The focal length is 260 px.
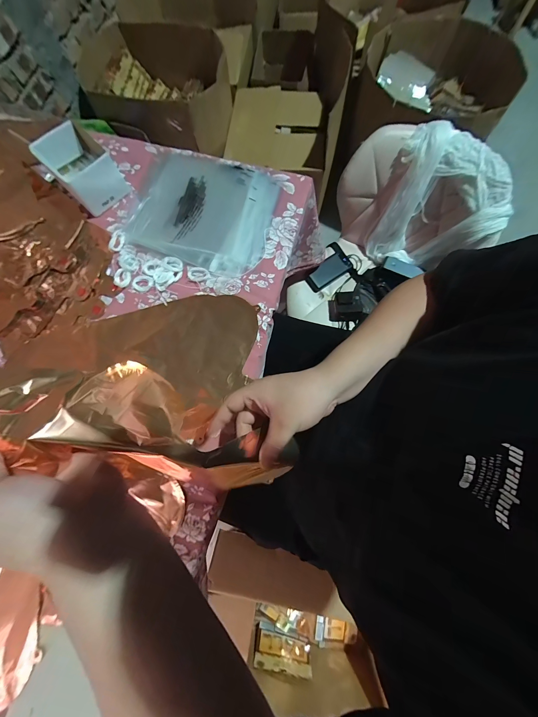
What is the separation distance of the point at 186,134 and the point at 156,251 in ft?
2.655

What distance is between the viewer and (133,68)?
1113 millimetres

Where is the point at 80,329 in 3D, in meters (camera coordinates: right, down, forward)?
(-0.332, -0.051, 0.462)

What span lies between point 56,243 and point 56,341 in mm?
197

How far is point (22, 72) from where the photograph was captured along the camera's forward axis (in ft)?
2.850

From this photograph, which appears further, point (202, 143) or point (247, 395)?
point (202, 143)

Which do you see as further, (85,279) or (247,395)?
(85,279)

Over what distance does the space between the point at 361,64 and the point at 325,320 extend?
3.937 ft

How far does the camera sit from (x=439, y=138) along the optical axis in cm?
59.4

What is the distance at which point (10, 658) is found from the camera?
348 mm

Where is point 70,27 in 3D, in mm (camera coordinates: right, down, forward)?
(-735, -1228, 976)

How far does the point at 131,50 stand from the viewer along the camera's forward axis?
43.08 inches

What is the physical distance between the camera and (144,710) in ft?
0.576

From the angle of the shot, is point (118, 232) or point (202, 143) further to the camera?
point (202, 143)

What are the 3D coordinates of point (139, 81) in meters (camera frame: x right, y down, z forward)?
(-0.551, -1.182, 1.121)

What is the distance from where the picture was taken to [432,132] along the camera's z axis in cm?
59.6

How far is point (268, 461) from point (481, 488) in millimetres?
195

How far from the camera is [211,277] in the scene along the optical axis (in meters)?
0.480

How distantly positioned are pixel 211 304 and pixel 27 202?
435 millimetres

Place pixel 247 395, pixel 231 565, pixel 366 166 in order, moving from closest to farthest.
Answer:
pixel 247 395, pixel 366 166, pixel 231 565

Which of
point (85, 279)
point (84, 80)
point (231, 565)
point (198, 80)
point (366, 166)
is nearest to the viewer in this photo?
point (85, 279)

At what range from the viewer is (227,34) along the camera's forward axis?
108.3 cm

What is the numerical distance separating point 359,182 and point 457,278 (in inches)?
21.38
